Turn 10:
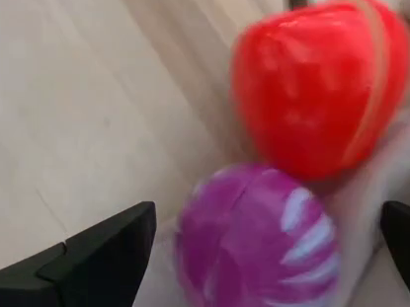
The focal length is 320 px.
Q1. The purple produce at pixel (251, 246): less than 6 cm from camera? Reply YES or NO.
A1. NO.

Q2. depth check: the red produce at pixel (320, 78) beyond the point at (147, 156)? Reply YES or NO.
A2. NO.

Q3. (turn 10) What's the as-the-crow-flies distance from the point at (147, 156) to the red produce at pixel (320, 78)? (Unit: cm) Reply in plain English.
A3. Estimated: 7.7 cm.

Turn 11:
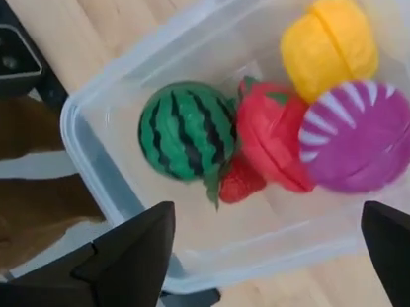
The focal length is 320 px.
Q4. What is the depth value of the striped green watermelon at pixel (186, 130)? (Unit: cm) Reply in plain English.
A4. The depth is 18.1 cm.

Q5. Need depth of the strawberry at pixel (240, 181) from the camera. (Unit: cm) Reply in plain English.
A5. Close to 20.8 cm.

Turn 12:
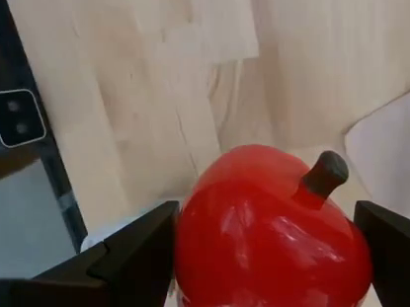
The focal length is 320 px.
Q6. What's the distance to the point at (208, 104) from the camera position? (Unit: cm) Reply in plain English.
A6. Maybe 26.6 cm.

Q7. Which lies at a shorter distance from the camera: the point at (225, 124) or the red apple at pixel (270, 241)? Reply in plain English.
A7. I'd say the red apple at pixel (270, 241).

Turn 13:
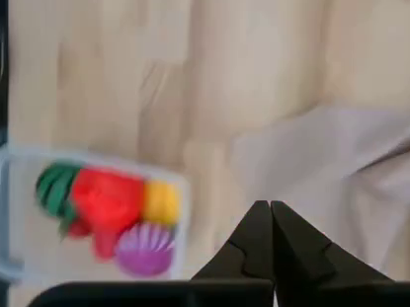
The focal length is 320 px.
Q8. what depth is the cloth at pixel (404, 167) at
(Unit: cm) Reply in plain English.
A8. Roughly 26.2 cm.

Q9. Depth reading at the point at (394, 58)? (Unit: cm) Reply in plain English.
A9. 29.2 cm.

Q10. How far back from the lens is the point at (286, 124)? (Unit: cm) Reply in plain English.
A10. 32.0 cm from the camera.

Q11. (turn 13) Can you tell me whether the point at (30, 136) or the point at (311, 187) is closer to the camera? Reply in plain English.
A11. the point at (311, 187)

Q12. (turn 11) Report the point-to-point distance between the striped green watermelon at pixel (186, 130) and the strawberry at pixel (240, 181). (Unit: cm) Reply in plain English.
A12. Approximately 5.3 cm.

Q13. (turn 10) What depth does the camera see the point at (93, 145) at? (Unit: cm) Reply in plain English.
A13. It's roughly 13.7 cm from the lens.

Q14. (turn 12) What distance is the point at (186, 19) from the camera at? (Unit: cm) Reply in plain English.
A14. The depth is 25.2 cm.

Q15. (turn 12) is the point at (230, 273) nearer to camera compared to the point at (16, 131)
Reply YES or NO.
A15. YES.

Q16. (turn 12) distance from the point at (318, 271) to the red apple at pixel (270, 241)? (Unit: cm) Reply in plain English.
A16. roughly 1.3 cm

